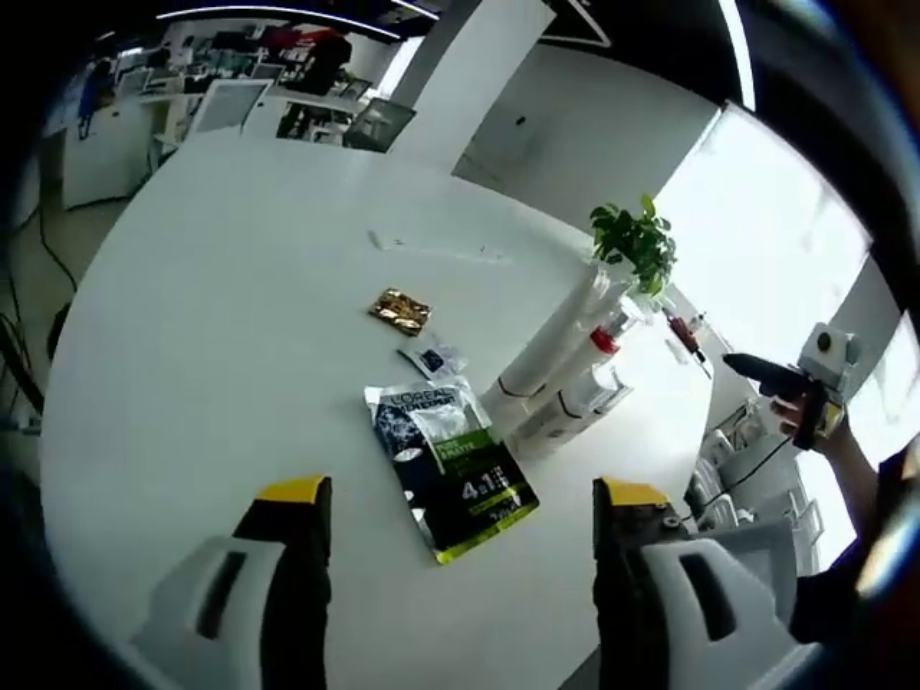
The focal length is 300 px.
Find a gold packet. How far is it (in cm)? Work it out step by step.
Pixel: (401, 308)
Edges: (379, 298), (425, 325)
Span in the image = sqrt((425 - 379)**2 + (325 - 298)**2) = 53 px
Real span ~ 6.4 cm
Depth = focal length * real span / span in the image = 300 * 6.4 / 53 = 36.2 cm
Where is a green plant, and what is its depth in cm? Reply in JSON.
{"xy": [636, 246], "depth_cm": 84.4}
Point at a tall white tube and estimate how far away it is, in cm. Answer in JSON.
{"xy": [554, 342], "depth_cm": 25.2}
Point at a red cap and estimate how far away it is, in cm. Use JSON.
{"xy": [607, 339], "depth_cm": 26.2}
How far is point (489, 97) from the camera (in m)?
2.178
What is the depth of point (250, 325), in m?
0.235
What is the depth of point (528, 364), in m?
0.273
